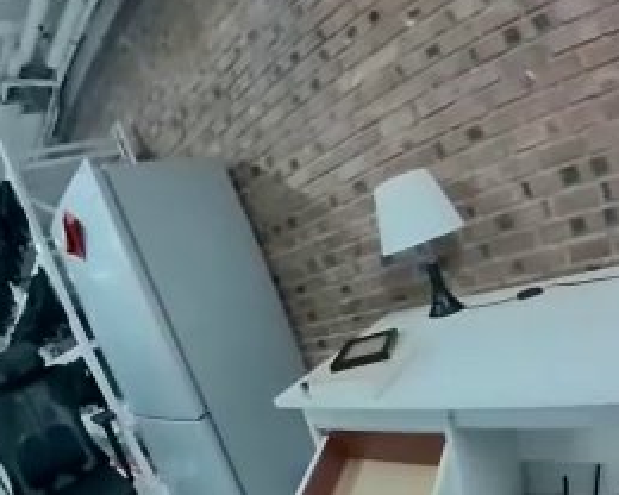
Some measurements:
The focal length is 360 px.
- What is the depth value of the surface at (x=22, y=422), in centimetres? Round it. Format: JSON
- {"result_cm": 111}
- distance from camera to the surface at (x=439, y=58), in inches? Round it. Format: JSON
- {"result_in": 39}
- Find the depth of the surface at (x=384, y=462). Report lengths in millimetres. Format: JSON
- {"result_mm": 731}
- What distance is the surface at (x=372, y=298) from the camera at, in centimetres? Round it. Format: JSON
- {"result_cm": 125}
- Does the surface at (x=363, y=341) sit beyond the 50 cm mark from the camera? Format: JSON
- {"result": true}
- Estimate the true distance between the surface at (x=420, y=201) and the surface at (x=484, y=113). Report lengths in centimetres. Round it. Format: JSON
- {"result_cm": 31}
